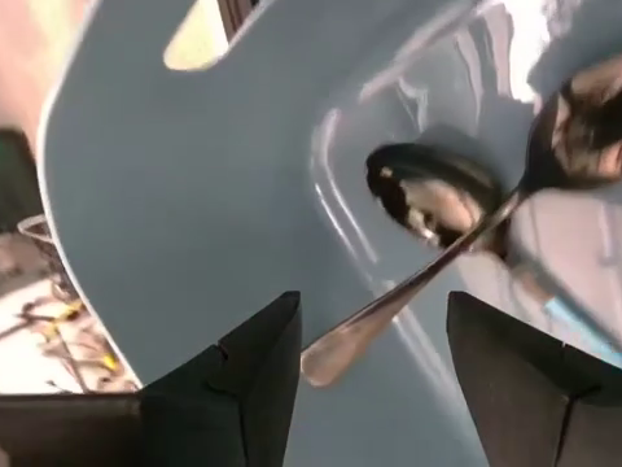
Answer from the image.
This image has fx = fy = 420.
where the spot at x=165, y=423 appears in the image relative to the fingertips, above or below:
below
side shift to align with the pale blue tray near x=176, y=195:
left 6.2 cm
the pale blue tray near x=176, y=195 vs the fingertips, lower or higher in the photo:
higher
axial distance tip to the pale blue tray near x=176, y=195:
3.7 cm
